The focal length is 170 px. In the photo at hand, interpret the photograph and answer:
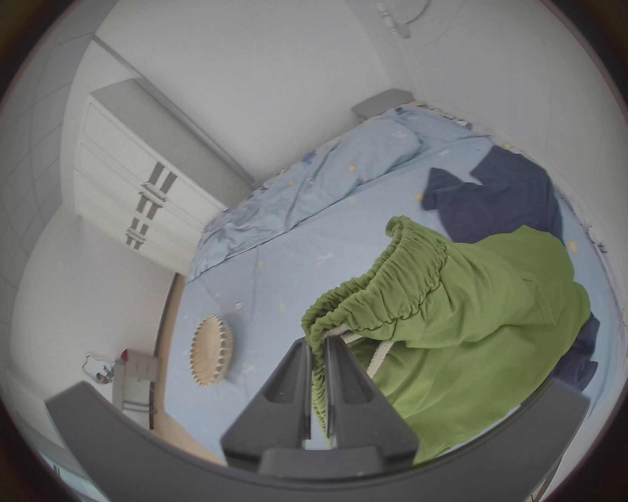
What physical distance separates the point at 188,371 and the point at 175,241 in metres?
1.391

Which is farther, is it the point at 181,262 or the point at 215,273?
the point at 181,262

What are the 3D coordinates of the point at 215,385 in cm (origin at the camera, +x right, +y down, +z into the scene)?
(-37.4, 51.5, 48.7)

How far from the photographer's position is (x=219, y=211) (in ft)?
4.172

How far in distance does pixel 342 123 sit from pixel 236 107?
0.890 metres

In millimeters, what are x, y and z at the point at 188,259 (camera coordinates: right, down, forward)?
(-1494, 93, 1754)

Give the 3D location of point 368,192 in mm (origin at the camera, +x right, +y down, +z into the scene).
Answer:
(188, -199, 541)

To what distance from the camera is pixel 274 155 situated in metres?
1.417

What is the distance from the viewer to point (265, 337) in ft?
1.597

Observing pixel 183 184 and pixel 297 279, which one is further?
pixel 183 184

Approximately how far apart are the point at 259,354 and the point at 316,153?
90.4 centimetres

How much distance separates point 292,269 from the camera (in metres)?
0.565

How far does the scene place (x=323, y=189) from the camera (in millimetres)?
619

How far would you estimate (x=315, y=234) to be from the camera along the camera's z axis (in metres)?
0.584

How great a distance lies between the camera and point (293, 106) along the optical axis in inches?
42.72

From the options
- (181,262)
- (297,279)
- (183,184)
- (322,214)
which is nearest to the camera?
(297,279)

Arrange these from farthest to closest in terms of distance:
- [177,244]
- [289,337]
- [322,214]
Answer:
[177,244], [322,214], [289,337]

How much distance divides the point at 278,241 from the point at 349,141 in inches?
20.93

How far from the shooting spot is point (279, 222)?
2.287 feet

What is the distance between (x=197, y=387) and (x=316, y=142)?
184.9 centimetres

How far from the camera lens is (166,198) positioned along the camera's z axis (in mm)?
1073

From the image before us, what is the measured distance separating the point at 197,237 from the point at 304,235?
1411 mm

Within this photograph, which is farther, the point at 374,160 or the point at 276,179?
the point at 276,179
